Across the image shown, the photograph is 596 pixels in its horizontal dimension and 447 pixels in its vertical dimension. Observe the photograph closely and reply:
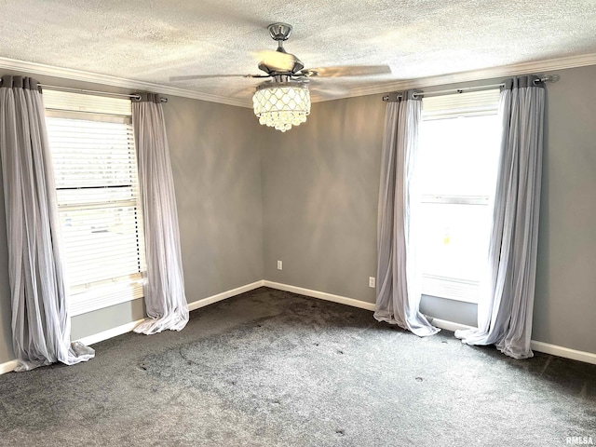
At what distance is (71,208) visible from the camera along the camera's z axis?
3451 millimetres

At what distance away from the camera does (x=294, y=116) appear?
2.38m

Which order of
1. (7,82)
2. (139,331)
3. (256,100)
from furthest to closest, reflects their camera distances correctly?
(139,331) > (7,82) > (256,100)

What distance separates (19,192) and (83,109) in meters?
0.91

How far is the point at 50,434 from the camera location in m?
2.39

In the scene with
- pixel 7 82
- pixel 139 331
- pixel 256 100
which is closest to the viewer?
pixel 256 100

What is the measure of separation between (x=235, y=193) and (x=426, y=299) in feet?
8.26

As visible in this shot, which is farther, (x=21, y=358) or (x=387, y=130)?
(x=387, y=130)

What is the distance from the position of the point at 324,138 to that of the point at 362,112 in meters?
0.55

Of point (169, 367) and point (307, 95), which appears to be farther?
point (169, 367)

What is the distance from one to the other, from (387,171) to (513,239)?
4.20 ft

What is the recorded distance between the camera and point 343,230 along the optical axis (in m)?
4.56

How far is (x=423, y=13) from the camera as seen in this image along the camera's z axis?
2.07 metres

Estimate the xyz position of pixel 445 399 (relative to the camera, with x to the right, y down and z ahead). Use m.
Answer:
(1.01, 1.21, 2.72)

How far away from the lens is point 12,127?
2.95 m

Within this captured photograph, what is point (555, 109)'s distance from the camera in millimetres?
3160

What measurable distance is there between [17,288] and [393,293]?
10.7 ft

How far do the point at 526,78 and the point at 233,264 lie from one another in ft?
11.7

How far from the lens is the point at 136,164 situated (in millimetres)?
3854

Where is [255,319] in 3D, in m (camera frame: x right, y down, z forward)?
(-0.45, 1.01, 4.18)

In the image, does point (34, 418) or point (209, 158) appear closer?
point (34, 418)

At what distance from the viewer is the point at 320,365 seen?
3.21 meters

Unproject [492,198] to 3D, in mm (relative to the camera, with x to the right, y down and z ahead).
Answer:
(1668, -212, 3418)
